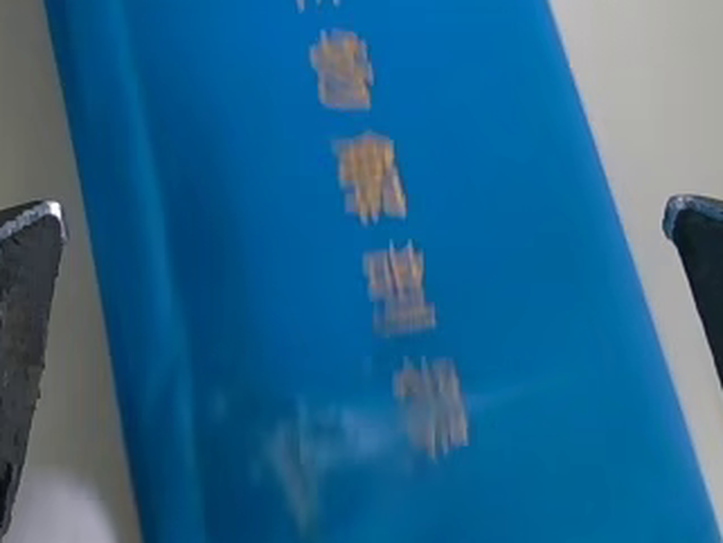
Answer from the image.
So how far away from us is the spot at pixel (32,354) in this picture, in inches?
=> 4in
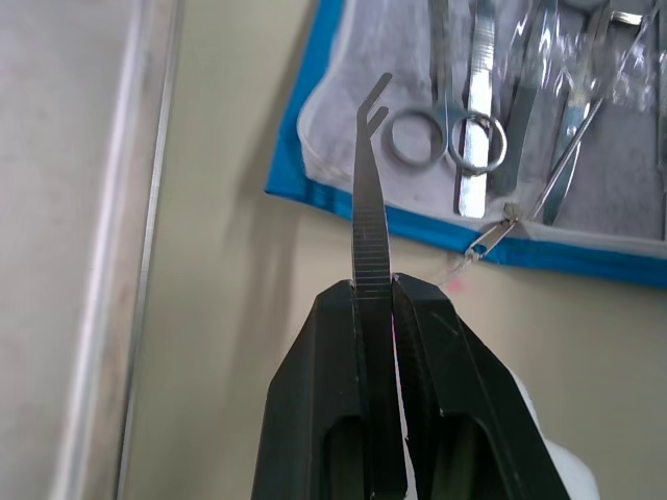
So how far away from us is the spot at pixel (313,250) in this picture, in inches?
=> 6in
